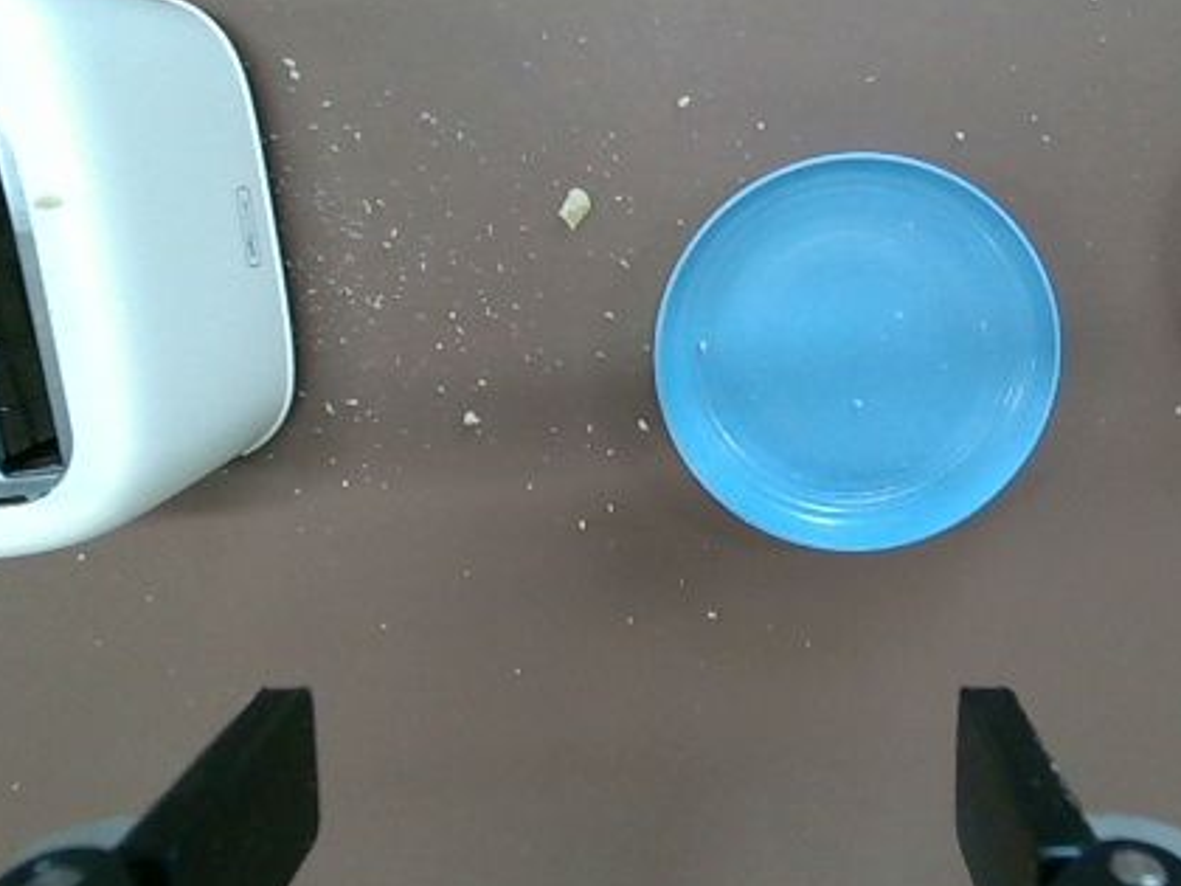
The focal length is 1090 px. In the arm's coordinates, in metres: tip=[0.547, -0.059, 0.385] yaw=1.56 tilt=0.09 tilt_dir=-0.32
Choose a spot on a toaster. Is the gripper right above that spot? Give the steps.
Toaster: at (54, 130)
Where the gripper would land: (710, 289)
Offset right in the picture: about -0.226 m
Offset up in the picture: about 0.087 m
Picture right, in the arm's axes = (cos(yaw), sin(yaw)) = (cos(1.56), sin(1.56)) = (0.011, 1.000)
Picture up, in the arm's axes = (-sin(yaw), cos(yaw)) = (-1.000, 0.011)
Move = offset right * picture right + offset up * picture up = -0.226 * (0.011, 1.000) + 0.087 * (-1.000, 0.011) = (-0.089, -0.225) m
Target = tip + move = (0.547, -0.059) + (-0.089, -0.225) = (0.458, -0.284) m
Length of the move = sqrt((-0.089)^2 + (-0.225)^2) = 0.242 m
Lined up (within 0.02 m)? 0.242 >= 0.02, so no
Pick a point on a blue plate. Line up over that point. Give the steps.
Blue plate: at (859, 336)
Where the gripper would land: (710, 289)
Offset right in the picture: about 0.073 m
Offset up in the picture: about -0.027 m
Picture right, in the arm's axes = (cos(yaw), sin(yaw)) = (cos(1.56), sin(1.56)) = (0.011, 1.000)
Picture up, in the arm's axes = (-sin(yaw), cos(yaw)) = (-1.000, 0.011)
Move = offset right * picture right + offset up * picture up = 0.073 * (0.011, 1.000) + (-0.027) * (-1.000, 0.011) = (0.028, 0.073) m
Target = tip + move = (0.547, -0.059) + (0.028, 0.073) = (0.575, 0.014) m
Length of the move = sqrt(0.028^2 + 0.073^2) = 0.078 m
Lined up before moving (within 0.02 m)? 0.078 >= 0.02, so no
